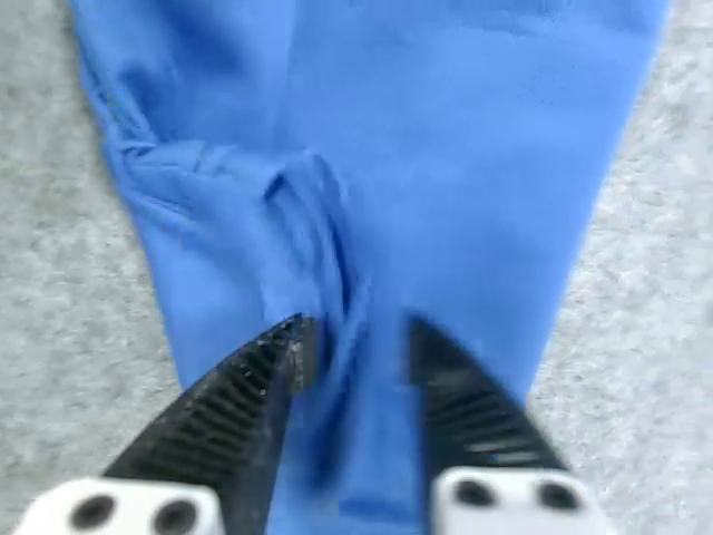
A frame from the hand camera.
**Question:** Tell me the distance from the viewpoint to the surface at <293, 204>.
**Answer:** 5.7 in.

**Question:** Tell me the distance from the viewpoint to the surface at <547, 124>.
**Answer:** 5.9 in.

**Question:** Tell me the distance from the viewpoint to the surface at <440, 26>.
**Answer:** 5.4 in.

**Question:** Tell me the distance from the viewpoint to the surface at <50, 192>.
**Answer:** 5.9 in.

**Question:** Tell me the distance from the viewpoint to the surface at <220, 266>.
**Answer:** 5.9 in.

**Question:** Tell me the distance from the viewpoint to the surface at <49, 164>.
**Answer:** 5.7 in.

